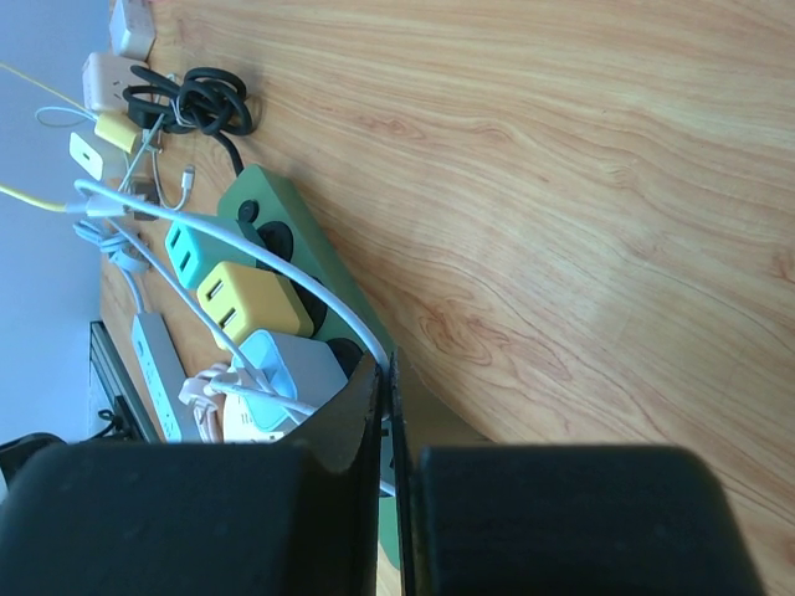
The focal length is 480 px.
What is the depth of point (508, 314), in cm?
20.3
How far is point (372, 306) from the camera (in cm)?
26.9
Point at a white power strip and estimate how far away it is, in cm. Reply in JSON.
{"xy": [162, 366], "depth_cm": 49.6}
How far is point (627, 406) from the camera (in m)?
0.168
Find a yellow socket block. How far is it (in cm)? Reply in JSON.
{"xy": [246, 298], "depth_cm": 23.7}
